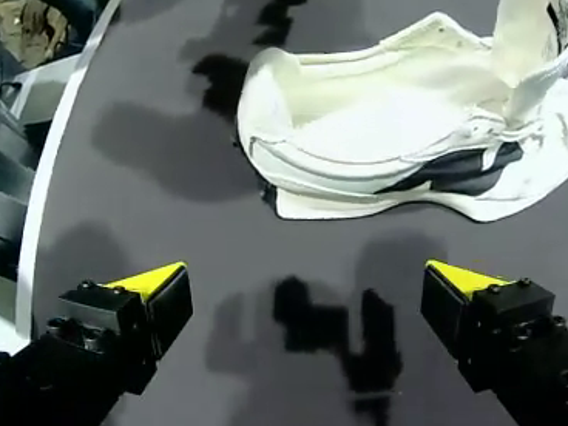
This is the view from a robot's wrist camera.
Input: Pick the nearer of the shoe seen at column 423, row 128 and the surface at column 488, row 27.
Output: The shoe seen at column 423, row 128
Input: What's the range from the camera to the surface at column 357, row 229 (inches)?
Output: 9.4 inches
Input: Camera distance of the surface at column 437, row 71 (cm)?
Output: 16.3 centimetres
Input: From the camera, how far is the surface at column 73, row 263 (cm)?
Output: 27.3 centimetres
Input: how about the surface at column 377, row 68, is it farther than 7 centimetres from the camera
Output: Yes
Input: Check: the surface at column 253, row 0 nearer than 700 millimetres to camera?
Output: Yes
